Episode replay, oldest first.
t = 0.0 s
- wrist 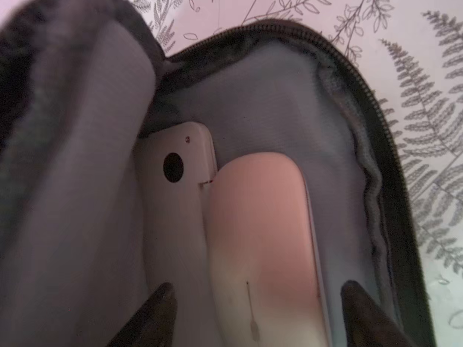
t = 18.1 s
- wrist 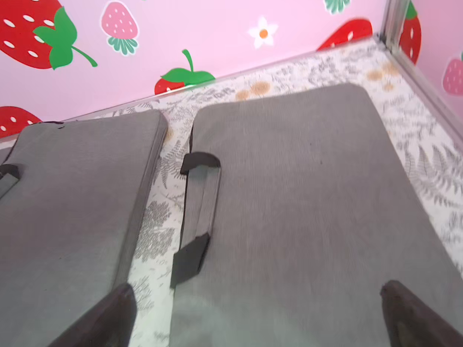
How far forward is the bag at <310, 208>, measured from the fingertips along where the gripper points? 200mm in the pointing direction.
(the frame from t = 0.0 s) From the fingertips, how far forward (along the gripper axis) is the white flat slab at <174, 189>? The white flat slab at <174, 189> is 56mm ahead.
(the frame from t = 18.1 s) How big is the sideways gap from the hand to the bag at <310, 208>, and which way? My estimate is 65mm right.
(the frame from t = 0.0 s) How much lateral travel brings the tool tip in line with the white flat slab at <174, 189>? Estimate: 48mm left.
